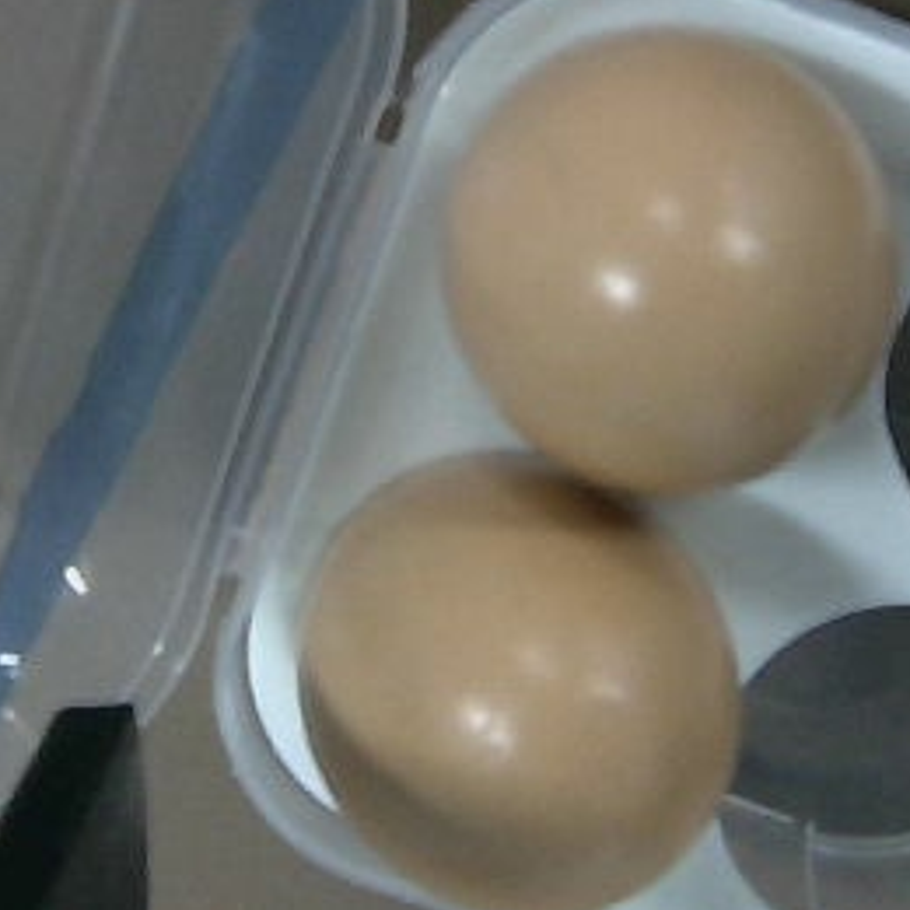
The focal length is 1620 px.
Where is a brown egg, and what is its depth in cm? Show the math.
Location: (516, 649)
Endpoints: (315, 588), (716, 796)
Size in pixels = √((716 − 315)² + (796 − 588)²) = 452 px
Physical size ≈ 4.2 cm
Distance = focal length × physical size ÷ size in pixels = 1620 × 4.2 ÷ 452 = 15.1 cm
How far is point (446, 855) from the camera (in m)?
0.147
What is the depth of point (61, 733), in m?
0.137
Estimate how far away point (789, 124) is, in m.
0.138
